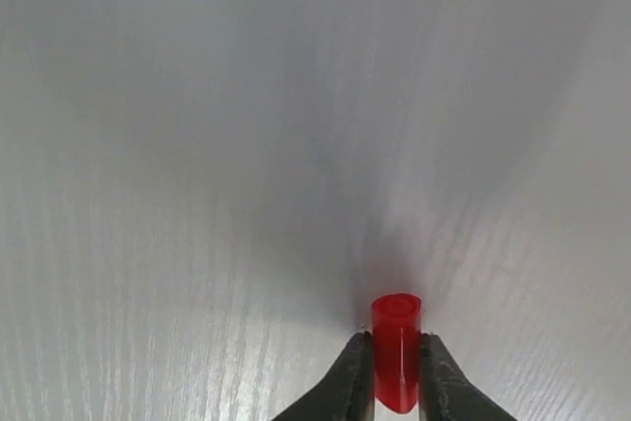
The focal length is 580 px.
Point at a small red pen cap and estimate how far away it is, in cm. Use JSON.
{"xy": [395, 345], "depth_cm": 14.2}
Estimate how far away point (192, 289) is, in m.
0.142
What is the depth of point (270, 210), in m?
0.134
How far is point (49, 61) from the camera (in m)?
0.110
